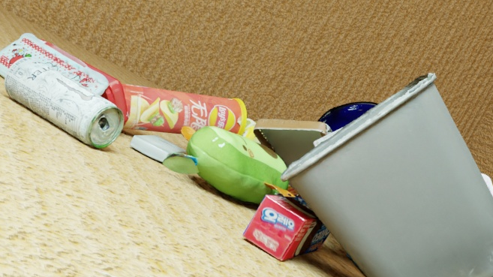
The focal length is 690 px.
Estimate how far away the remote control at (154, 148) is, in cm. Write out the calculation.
Opposite edges: (130, 142), (185, 150)
Physical span across the view ~ 8.2 cm
Span in the image = sqrt((185 - 130)**2 + (150 - 142)**2) = 56 px
Distance = focal length * physical span / span in the image = 690 * 8.2 / 56 = 101.0 cm
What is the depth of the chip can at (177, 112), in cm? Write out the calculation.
Opposite edges: (126, 105), (248, 120)
Physical span across the view ~ 19.6 cm
Span in the image = sqrt((248 - 126)**2 + (120 - 105)**2) = 123 px
Distance = focal length * physical span / span in the image = 690 * 19.6 / 123 = 110.0 cm
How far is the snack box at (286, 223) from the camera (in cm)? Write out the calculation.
Opposite edges: (258, 206), (322, 245)
Physical span across the view ~ 9.2 cm
Span in the image = sqrt((322 - 258)**2 + (245 - 206)**2) = 75 px
Distance = focal length * physical span / span in the image = 690 * 9.2 / 75 = 84.6 cm
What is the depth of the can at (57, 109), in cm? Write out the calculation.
Opposite edges: (8, 69), (119, 135)
Physical span across the view ~ 15.6 cm
Span in the image = sqrt((119 - 8)**2 + (135 - 69)**2) = 129 px
Distance = focal length * physical span / span in the image = 690 * 15.6 / 129 = 83.4 cm
